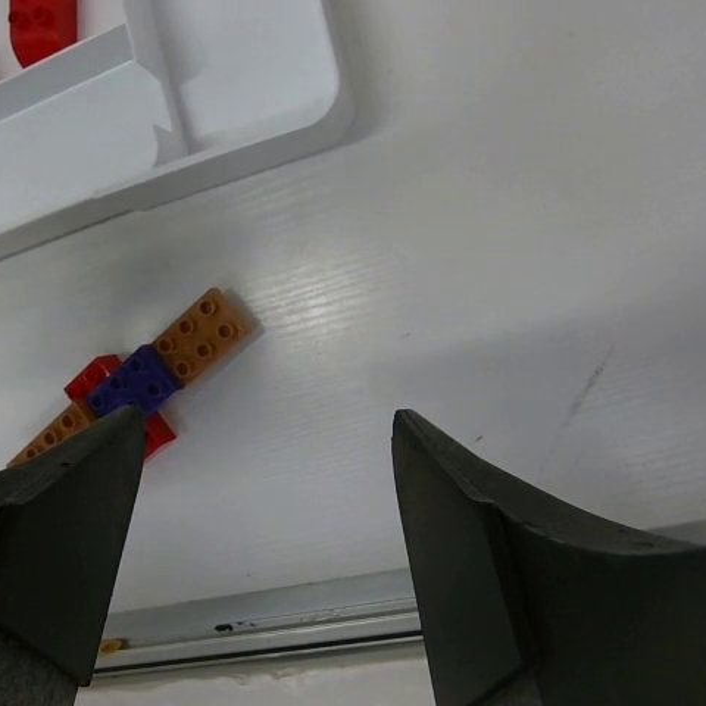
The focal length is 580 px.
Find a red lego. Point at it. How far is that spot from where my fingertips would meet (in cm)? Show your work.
Where the fingertips would meet: pixel (265, 423), depth ≈ 14.9 cm
Red lego: pixel (44, 25), depth ≈ 31.4 cm
Forward = object depth - fingertip depth = 31.4 - 14.9 = 16.5 cm
Right of the fingertips ≈ -12.8 cm
Down from the fingertips ≈ -19.7 cm
Total distance = sqrt(forward^2 + right^2 + down^2) = sqrt(16.5^2 + (-12.8)^2 + (-19.7)^2) = 28.7 cm
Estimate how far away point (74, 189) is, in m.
0.339
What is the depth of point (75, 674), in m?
0.104
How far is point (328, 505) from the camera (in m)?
0.314
